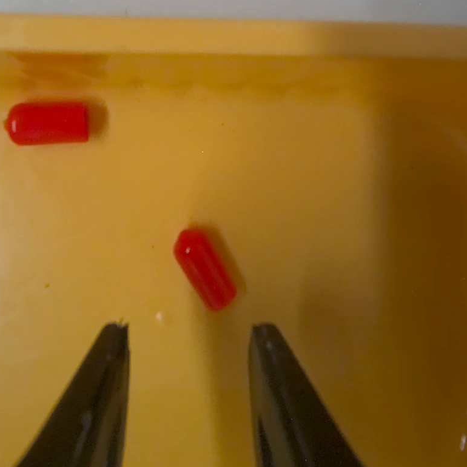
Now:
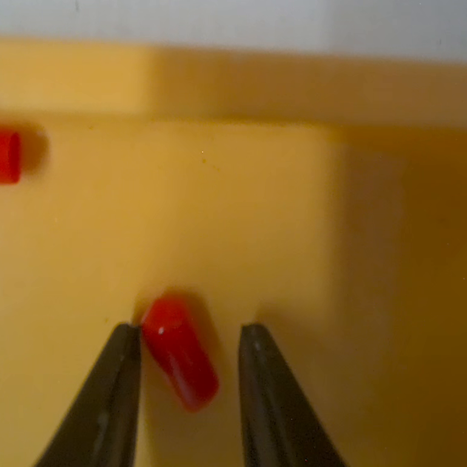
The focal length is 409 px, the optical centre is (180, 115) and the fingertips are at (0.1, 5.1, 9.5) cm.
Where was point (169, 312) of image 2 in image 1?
[193, 238]
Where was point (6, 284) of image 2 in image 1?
[78, 221]
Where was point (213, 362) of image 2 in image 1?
[231, 278]
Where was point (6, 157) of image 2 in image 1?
[80, 122]
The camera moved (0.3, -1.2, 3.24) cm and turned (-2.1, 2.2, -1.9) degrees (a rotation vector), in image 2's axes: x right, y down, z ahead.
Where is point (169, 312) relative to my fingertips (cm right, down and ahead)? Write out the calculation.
Same point in image 1: (193, 238)
Lens distortion: small
With the camera's turn undone = (193, 238) rotated by (2.1, -2.2, 1.9) degrees = (173, 222)
Parallax in y = 222 - 312 = -90 px
Pixels from centre = 222 - 115 = 107 px
Depth = (focal length * move down - pixels from centre * move ahead) / parallax = (409 * (-1.2) - 107 * 3.24) / (-90) = (-490.8 - 346.68) / (-90) = -837.48 / (-90) = 9.3 cm
Right of the camera: about -0.3 cm
Down from the camera: about 4.2 cm
From the fingertips = (right, down, depth) - fingertips = (-0.3, 4.2, 9.3) - (0.1, 5.1, 9.5) = (-0.4, -0.9, -0.2) cm
Would the fingertips close on that exact spot? yes
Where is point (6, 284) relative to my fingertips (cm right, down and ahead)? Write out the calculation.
Same point in image 1: (78, 221)
Lens distortion: small
With the camera's turn undone = (78, 221) rotated by (2.1, -2.2, 1.9) degrees = (59, 202)
Parallax in y = 202 - 284 = -82 px
Pixels from centre = 202 - 115 = 87 px
Depth = (focal length * move down - pixels from centre * move ahead) / parallax = (409 * (-1.2) - 87 * 3.24) / (-82) = (-490.8 - 281.88) / (-82) = -772.68 / (-82) = 9.4 cm
Right of the camera: about -4.0 cm
Down from the camera: about 3.7 cm
From the fingertips = (right, down, depth) - fingertips = (-4.0, 3.7, 9.4) - (0.1, 5.1, 9.5) = (-4.1, -1.4, -0.1) cm
Would the fingertips close on that exact spot? maybe
